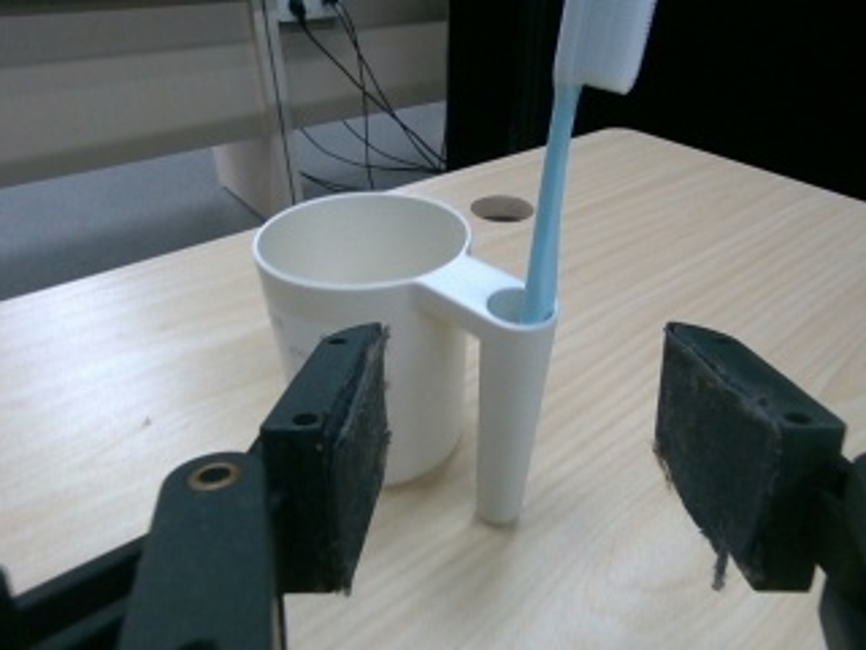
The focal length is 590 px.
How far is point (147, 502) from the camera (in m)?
0.223
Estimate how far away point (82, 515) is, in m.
0.217
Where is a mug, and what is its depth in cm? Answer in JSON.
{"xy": [363, 258], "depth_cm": 24.1}
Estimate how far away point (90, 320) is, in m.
0.318
